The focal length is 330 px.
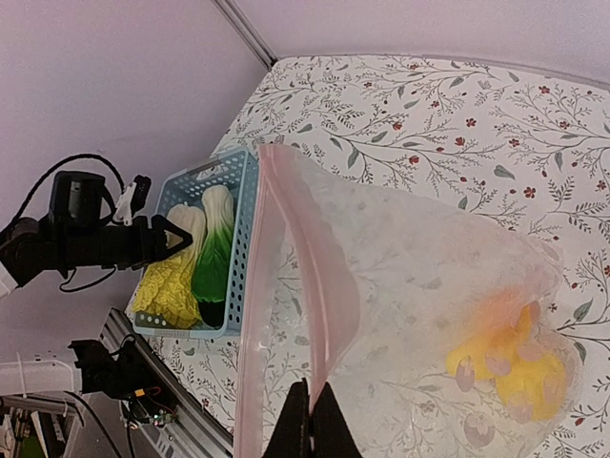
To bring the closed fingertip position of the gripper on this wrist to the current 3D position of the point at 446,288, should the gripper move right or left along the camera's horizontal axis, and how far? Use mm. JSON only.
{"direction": "right", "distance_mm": 146}

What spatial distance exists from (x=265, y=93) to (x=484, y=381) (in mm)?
687

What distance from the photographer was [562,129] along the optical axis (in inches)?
13.68

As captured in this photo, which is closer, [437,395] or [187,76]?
[437,395]

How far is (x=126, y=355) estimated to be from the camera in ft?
1.750

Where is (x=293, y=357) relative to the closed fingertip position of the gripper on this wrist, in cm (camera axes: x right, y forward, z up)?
(-1.8, 30.4, -11.5)

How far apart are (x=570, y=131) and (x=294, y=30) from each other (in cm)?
58.9

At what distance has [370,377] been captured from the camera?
33.0cm

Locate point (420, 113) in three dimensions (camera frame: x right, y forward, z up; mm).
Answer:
(182, 473, 181)

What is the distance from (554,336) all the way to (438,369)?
5.32 inches

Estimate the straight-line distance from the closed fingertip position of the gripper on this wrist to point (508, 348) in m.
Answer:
0.264

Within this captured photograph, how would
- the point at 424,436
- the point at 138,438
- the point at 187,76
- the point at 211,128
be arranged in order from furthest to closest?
the point at 211,128, the point at 187,76, the point at 138,438, the point at 424,436

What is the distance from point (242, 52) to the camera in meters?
0.730

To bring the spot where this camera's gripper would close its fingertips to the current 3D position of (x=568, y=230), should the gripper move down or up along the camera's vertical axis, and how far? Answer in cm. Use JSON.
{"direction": "up", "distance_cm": 4.9}

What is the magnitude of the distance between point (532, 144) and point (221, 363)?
1.810 ft

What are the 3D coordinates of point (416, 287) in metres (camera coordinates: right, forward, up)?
(0.116, 0.326, -0.064)

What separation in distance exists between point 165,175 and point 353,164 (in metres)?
0.428

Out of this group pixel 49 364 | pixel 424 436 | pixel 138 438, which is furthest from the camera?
pixel 138 438

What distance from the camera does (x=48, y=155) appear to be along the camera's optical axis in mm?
457

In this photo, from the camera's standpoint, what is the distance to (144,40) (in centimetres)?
53.1

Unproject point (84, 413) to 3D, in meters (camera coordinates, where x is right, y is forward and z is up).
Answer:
(-0.525, 0.556, -0.440)

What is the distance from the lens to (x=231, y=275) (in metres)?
0.408

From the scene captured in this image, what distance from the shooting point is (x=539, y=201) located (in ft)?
1.095

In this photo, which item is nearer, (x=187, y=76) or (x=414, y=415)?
(x=414, y=415)

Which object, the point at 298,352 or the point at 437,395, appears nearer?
the point at 437,395

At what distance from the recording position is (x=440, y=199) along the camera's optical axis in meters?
0.400

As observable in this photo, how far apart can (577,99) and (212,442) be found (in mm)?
758
